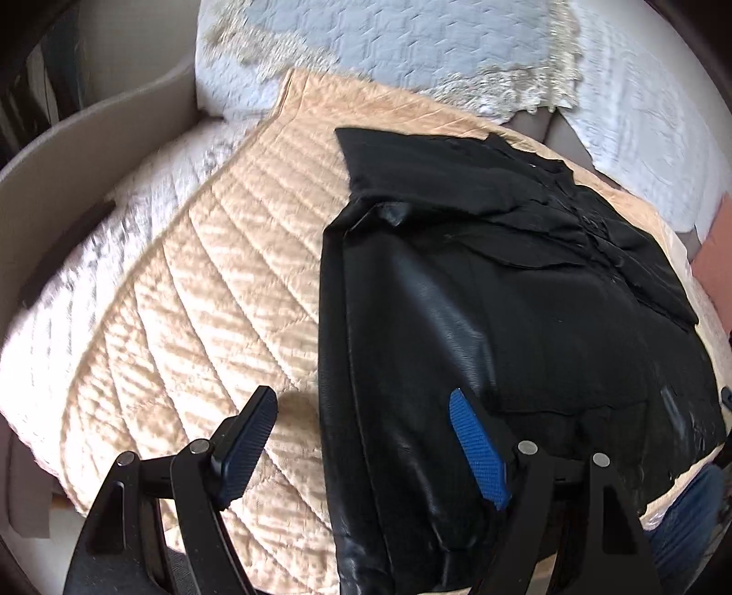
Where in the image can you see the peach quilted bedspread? x=206, y=297
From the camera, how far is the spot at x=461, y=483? ~8.9cm
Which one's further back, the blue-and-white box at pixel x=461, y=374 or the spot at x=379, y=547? Blue-and-white box not visible
